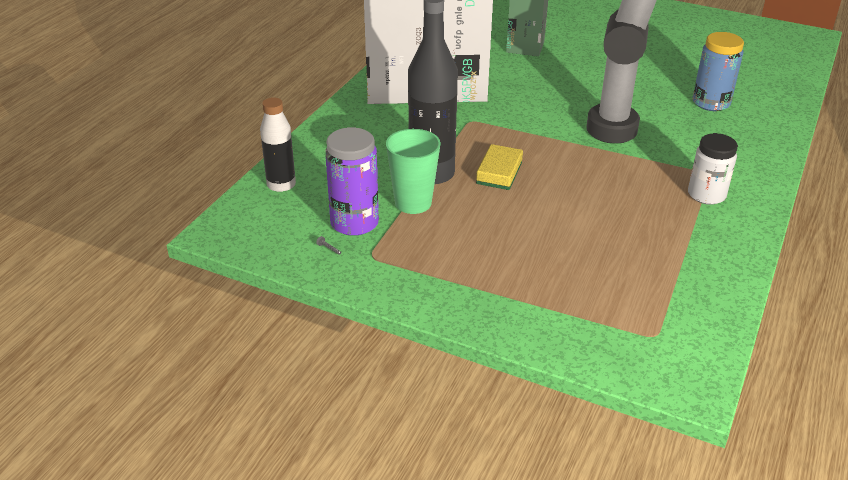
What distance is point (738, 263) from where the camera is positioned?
1.355 m

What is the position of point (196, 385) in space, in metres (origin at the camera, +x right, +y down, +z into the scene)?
(-0.583, 0.373, 2.384)

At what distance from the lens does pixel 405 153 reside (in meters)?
1.442

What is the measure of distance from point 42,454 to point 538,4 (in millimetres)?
1540

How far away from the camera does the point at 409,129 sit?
4.671 feet

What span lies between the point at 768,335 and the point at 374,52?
1.486 meters

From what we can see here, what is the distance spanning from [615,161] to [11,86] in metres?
2.822

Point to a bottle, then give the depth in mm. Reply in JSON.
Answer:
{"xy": [434, 89], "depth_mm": 1394}

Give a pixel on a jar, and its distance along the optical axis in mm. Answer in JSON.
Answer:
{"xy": [352, 181], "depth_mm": 1332}

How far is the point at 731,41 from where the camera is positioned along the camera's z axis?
162.9 cm

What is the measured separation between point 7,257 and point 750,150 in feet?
7.116

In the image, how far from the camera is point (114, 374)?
2412 mm

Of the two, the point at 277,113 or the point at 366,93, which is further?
the point at 366,93

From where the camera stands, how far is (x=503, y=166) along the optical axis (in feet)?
4.916

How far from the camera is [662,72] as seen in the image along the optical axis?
5.926 feet

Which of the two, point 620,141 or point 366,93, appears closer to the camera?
point 620,141

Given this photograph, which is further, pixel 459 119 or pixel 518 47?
pixel 518 47

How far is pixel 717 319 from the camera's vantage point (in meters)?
1.263

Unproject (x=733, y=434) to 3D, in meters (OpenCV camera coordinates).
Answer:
(0.755, 0.474, 2.268)
